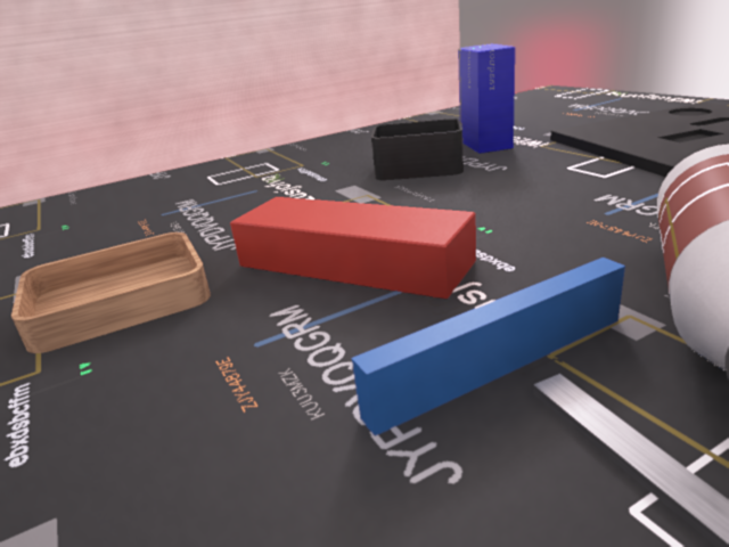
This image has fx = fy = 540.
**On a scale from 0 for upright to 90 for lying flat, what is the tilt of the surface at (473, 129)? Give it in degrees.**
roughly 0 degrees

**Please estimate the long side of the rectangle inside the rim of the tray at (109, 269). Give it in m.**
roughly 0.079 m

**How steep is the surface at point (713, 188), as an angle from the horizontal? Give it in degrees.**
roughly 28 degrees

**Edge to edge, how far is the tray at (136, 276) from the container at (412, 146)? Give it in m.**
roughly 0.165 m

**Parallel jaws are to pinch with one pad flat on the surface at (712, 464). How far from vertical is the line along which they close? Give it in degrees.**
roughly 0 degrees

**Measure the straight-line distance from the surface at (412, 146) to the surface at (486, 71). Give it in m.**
roughly 0.092 m

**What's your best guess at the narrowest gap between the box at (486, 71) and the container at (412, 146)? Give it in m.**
roughly 0.019 m

